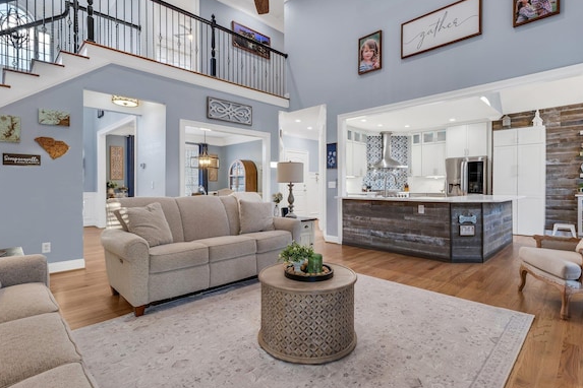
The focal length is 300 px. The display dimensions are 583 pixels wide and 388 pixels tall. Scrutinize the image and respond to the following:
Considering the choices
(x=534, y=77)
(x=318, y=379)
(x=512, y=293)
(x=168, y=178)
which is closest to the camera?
(x=318, y=379)

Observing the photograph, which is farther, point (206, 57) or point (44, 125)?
point (206, 57)

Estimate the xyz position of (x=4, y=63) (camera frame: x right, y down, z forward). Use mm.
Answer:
(-6624, -3023, 7172)

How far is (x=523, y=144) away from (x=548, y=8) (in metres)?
3.47

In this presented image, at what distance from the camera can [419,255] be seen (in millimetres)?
4458

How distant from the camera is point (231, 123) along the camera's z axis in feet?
18.1

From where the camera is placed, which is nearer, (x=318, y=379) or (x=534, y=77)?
(x=318, y=379)

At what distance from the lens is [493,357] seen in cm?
186

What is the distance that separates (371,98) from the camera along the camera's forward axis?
5.22 metres

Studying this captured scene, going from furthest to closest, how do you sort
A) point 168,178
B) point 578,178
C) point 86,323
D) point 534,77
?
point 578,178
point 168,178
point 534,77
point 86,323

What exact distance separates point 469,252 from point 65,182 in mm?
5372

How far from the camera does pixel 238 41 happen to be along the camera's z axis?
23.1ft

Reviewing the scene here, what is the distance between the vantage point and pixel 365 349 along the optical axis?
6.39ft

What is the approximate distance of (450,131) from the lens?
285 inches

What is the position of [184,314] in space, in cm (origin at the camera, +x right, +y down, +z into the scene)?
(-88, 100, 253)

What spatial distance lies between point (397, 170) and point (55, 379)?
8.39 metres

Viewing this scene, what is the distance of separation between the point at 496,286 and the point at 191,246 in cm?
315

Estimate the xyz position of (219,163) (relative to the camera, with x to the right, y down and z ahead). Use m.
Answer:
(-2.45, -1.06, 10.36)

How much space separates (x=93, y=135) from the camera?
792cm

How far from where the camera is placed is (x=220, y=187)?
10.4 m

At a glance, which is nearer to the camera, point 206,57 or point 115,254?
point 115,254

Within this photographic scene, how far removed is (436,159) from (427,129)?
83 centimetres

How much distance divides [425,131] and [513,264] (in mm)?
4681
